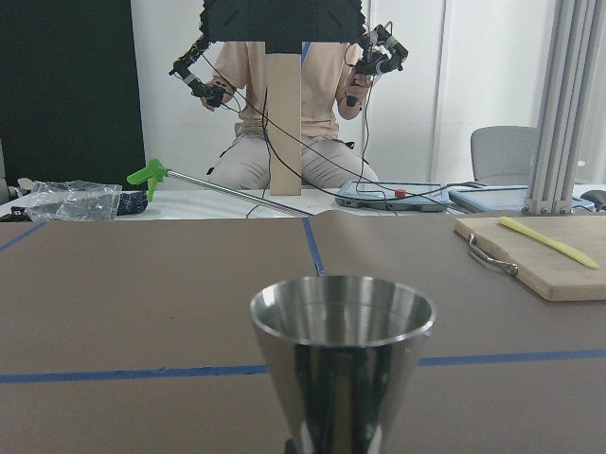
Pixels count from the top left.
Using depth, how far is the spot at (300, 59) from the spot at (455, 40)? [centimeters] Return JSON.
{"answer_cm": 166.3}
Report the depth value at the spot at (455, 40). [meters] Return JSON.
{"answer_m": 2.489}
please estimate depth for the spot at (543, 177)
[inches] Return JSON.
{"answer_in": 27.2}
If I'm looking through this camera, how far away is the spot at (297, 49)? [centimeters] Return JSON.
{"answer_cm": 119.4}
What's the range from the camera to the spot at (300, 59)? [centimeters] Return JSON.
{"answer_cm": 120.7}
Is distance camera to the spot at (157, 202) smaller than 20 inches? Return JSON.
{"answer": false}
